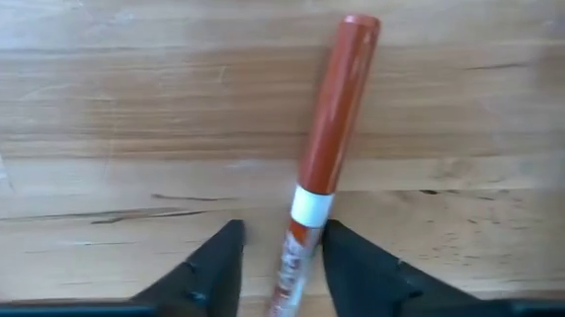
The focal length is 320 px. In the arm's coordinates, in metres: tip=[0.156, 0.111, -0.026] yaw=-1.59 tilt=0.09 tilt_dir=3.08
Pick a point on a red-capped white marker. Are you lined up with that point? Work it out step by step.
Red-capped white marker: pixel (313, 188)
Going straight down, the gripper lands at: (285, 232)
Offset right in the image ≈ 0.006 m
Offset up in the image ≈ 0.023 m
Image right, in the arm's axes = (cos(yaw), sin(yaw)) = (cos(-1.59), sin(-1.59)) = (-0.019, -1.000)
Image up, in the arm's axes = (-sin(yaw), cos(yaw)) = (1.000, -0.019)
Move = offset right × image right + offset up × image up = 0.006 × (-0.019, -1.000) + 0.023 × (1.000, -0.019) = (0.023, -0.006) m
New position = tip + move = (0.156, 0.111) + (0.023, -0.006) = (0.179, 0.105) m
Length of the move = √(0.023² + (-0.006)²) = 0.024 m
Lined up (within 0.02 m)? 0.024 ≥ 0.02, so no
